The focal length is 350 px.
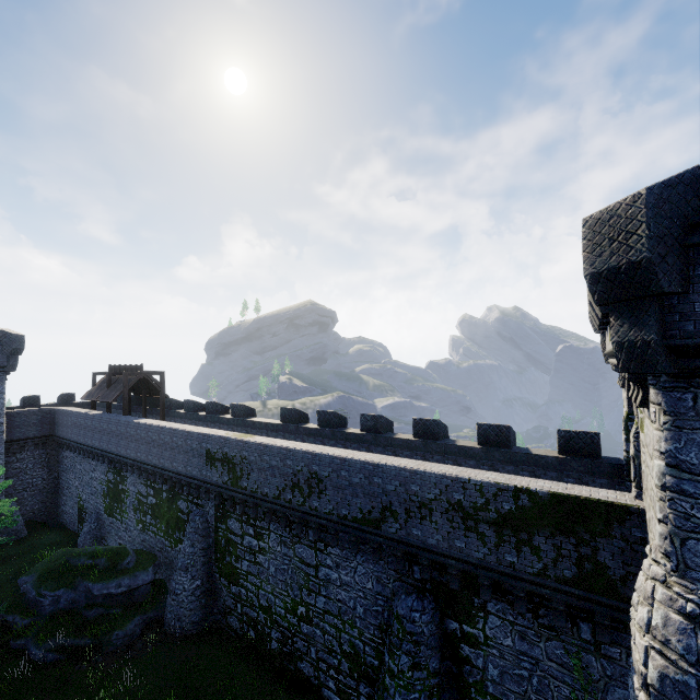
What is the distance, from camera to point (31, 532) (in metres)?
30.1

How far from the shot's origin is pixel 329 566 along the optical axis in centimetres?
1474

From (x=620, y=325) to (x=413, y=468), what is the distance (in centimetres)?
769

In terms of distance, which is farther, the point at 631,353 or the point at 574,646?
the point at 574,646

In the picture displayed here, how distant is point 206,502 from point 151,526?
6.87 metres

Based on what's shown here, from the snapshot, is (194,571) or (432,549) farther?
(194,571)

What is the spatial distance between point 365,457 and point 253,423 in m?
11.7

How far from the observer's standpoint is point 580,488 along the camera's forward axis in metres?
9.93

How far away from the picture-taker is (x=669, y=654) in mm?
6098

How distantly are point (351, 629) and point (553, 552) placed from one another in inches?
356

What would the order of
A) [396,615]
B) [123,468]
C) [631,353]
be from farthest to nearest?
[123,468] > [396,615] > [631,353]

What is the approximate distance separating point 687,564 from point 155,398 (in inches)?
1334

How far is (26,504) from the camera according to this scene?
32031mm

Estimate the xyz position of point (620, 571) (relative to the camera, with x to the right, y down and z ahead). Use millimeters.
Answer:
(6846, 5601, 8852)

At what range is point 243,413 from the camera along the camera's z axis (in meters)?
24.0

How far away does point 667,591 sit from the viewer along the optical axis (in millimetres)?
6469

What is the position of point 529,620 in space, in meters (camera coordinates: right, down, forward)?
(5.37, 8.07, 10.44)

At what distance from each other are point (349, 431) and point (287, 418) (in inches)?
190

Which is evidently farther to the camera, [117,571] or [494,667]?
[117,571]

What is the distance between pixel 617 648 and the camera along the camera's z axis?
30.3 feet

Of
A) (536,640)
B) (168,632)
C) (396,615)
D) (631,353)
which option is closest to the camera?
(631,353)

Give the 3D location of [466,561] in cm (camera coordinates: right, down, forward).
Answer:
(367, 668, 1104)

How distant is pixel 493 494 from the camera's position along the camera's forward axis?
10.6 metres
